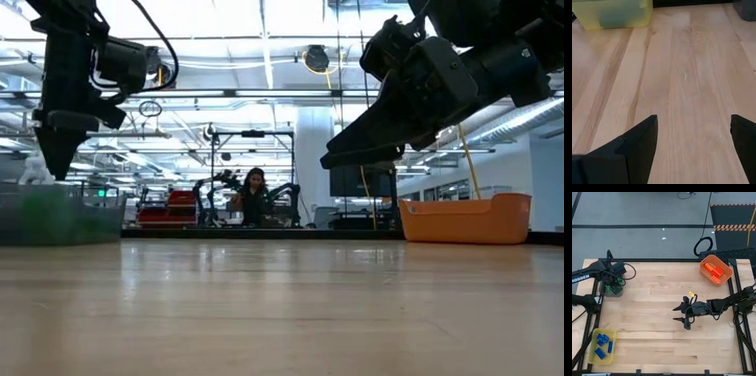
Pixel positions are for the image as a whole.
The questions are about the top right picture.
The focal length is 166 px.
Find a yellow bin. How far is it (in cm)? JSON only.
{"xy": [610, 13], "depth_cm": 37.2}
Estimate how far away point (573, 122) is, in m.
0.22
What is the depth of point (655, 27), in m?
0.39
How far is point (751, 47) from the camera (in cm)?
31.5
